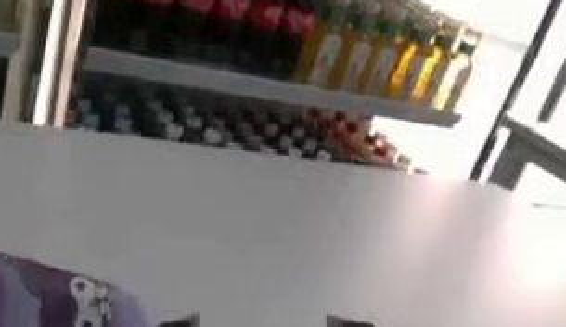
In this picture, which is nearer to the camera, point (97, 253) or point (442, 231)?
point (97, 253)

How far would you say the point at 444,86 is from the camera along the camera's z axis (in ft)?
4.652

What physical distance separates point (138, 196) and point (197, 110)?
903 millimetres

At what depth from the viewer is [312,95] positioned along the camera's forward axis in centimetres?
124.4

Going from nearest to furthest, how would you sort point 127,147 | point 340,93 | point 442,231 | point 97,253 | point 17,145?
point 97,253, point 17,145, point 127,147, point 442,231, point 340,93

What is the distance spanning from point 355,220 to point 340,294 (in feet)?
0.430

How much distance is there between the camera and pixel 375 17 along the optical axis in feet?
4.163

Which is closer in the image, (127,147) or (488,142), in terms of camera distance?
(127,147)

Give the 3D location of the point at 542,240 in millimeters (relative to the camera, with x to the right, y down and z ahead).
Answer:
(268, 81, 657)

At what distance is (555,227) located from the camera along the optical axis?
0.712 metres

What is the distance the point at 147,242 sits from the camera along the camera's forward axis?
1.290 ft

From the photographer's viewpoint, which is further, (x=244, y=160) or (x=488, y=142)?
(x=488, y=142)

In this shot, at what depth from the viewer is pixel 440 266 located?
0.514 metres

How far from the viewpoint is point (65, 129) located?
503 mm

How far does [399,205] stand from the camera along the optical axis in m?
0.609

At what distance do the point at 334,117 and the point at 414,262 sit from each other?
1.031 meters

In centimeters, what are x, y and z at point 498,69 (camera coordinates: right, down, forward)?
(70.3, -30.6, 209.5)

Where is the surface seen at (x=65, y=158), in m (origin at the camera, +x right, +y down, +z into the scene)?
(-0.167, -0.003, 0.457)

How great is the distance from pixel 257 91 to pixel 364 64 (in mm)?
254

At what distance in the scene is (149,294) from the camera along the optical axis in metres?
0.344

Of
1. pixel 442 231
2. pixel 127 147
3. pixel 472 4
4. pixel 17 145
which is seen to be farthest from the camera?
pixel 472 4

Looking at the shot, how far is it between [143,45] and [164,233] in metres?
0.734

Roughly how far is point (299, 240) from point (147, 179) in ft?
0.417
